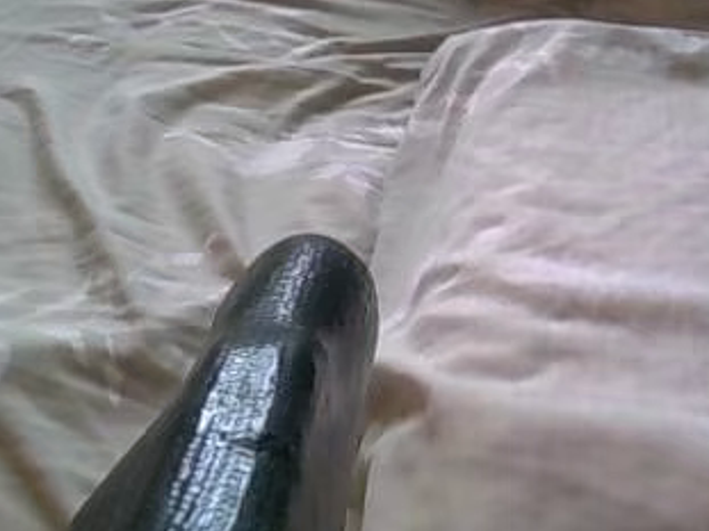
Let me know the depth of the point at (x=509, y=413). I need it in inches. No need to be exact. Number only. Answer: 13
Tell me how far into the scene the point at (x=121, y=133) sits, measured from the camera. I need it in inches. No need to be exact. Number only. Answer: 26
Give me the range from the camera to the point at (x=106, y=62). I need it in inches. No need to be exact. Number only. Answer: 29
